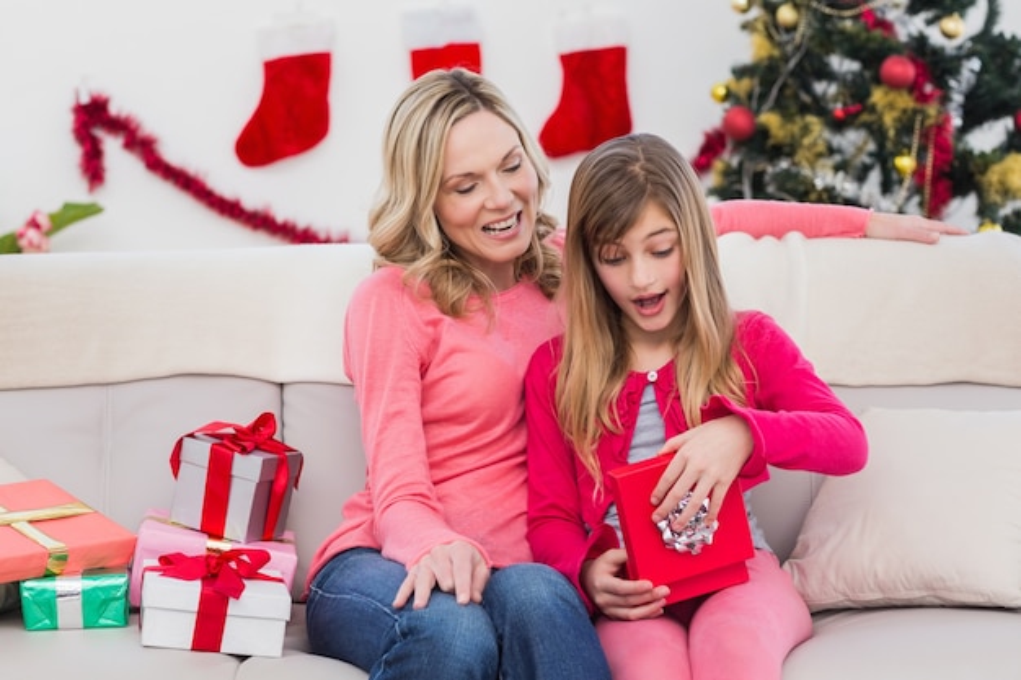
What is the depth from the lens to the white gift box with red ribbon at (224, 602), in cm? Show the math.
Edge pixels: (141, 602), (290, 602)
Physical span across the line of sight: about 20.7 cm
Span in pixels = 290 - 141 = 149 px
Focal length: about 1290 px
Distance = focal length * physical span / span in pixels = 1290 * 20.7 / 149 = 179.2 cm
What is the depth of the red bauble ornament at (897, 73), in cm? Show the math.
Edge pixels: (879, 71), (916, 71)
Physical span across the line of sight: about 9.0 cm
Span in pixels = 916 - 879 = 37 px
Distance = focal length * physical span / span in pixels = 1290 * 9.0 / 37 = 313.8 cm
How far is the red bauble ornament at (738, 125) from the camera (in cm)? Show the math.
Edge pixels: (738, 105), (738, 141)
Physical span across the line of sight: about 9.4 cm
Span in pixels = 141 - 105 = 36 px
Distance = focal length * physical span / span in pixels = 1290 * 9.4 / 36 = 336.8 cm
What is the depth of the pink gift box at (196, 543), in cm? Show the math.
Edge pixels: (131, 564), (296, 547)
Physical span across the line of sight: about 25.1 cm
Span in pixels = sqrt((296 - 131)^2 + (564 - 547)^2) = 166 px
Distance = focal length * physical span / span in pixels = 1290 * 25.1 / 166 = 195.1 cm
